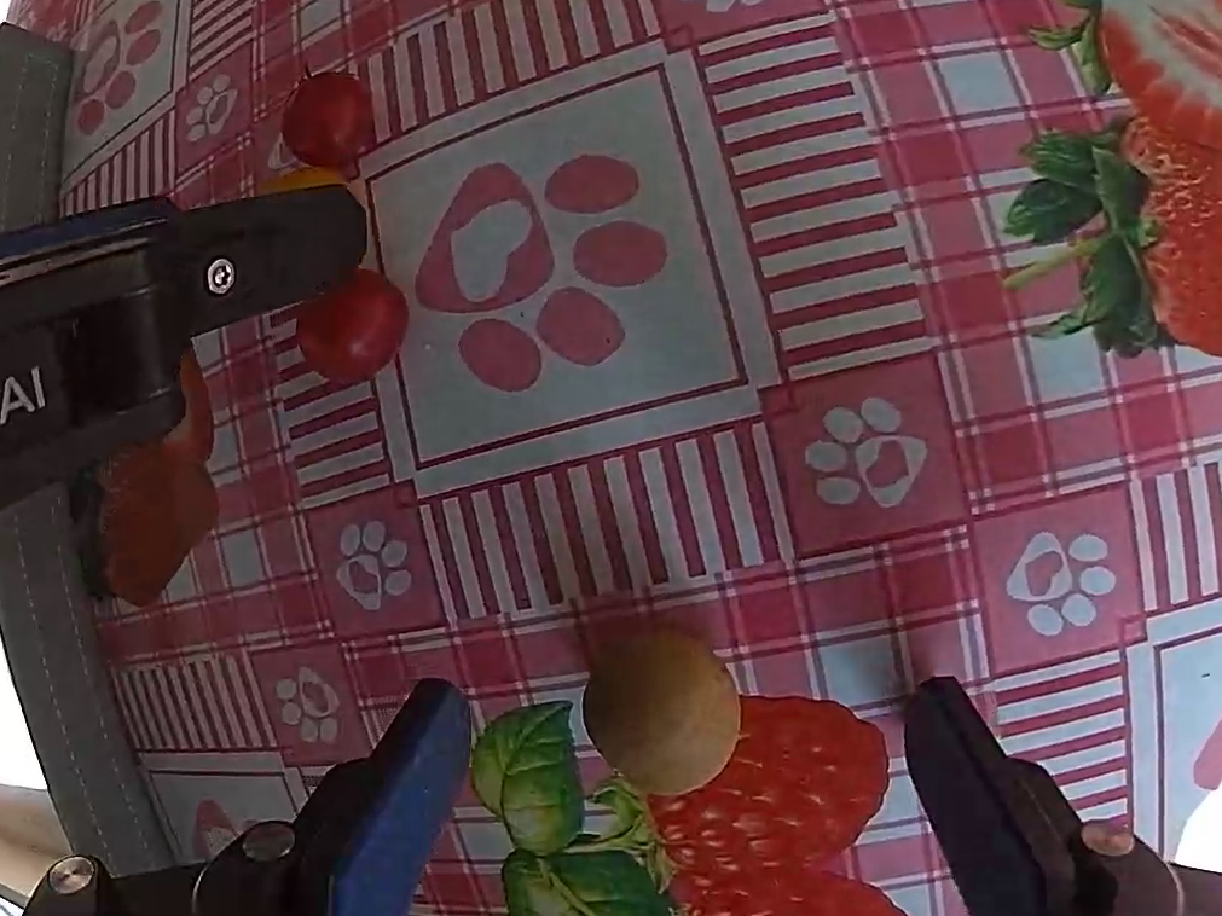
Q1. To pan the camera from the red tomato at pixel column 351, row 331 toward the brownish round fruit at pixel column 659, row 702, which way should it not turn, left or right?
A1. left

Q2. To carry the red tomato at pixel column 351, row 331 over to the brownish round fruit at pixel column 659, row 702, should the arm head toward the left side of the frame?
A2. no

